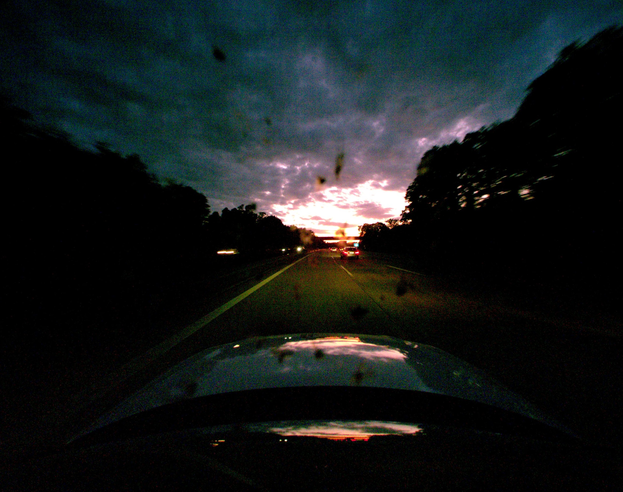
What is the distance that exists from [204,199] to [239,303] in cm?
6147

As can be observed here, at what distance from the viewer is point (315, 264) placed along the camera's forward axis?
19323 millimetres

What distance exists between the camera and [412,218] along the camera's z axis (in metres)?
69.7

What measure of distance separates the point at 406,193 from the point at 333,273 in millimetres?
64675

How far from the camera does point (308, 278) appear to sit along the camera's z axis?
10781 millimetres

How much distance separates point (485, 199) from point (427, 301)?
55.8m

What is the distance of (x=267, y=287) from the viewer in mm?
8451

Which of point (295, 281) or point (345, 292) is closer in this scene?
point (345, 292)

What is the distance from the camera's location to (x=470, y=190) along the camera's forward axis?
51659mm

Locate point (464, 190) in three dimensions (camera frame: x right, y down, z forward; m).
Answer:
(32.08, -11.50, 50.47)

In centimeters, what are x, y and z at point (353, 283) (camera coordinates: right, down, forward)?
(148, 153, 927)

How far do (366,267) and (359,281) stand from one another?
7.23 meters

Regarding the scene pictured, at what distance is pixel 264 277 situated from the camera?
11247 mm

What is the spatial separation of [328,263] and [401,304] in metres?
14.0

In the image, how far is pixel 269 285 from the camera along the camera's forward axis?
8974 mm

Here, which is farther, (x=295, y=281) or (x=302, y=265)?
(x=302, y=265)

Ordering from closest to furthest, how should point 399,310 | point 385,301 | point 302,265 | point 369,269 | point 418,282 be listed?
point 399,310
point 385,301
point 418,282
point 369,269
point 302,265

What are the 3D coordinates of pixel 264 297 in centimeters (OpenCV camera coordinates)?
(-154, 155, 694)

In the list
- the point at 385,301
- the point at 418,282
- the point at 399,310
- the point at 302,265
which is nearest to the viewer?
the point at 399,310

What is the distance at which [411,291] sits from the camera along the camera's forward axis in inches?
300

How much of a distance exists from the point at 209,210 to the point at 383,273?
58447mm

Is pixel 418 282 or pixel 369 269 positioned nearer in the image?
pixel 418 282

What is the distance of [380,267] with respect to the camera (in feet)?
52.9
